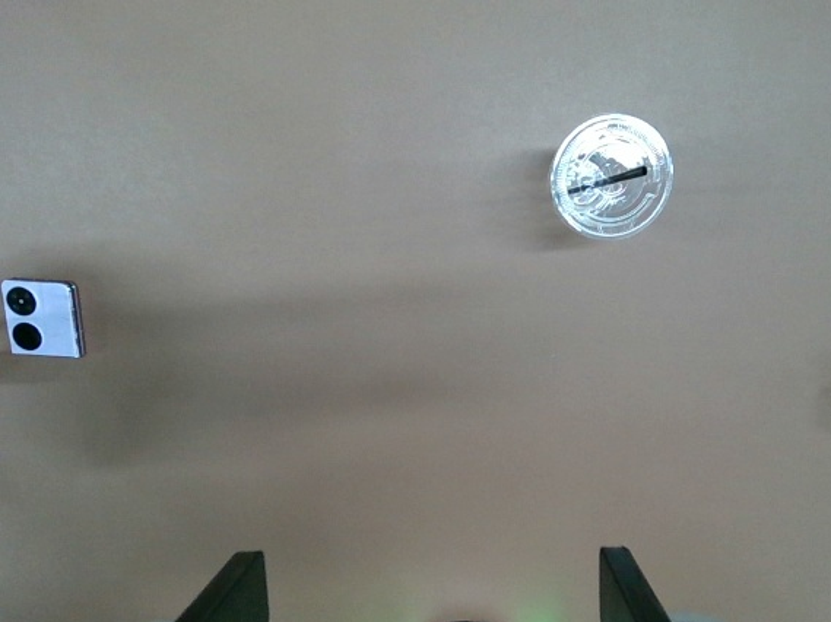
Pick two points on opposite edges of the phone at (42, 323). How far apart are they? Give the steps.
Actual size ≈ 8.5 cm
Opposite edges: (42, 281), (42, 355)
Size in pixels = 355 − 281 = 74 px
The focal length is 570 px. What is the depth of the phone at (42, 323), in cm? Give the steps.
Distance = focal length × actual size / size in pixels = 570 × 8.5 / 74 = 65.5 cm
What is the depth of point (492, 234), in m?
0.601
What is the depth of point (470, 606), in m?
0.730
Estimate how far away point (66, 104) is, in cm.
57.3
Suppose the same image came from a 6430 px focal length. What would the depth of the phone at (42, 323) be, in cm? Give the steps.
Distance = focal length × actual size / size in pixels = 6430 × 8.5 / 74 = 738.6 cm
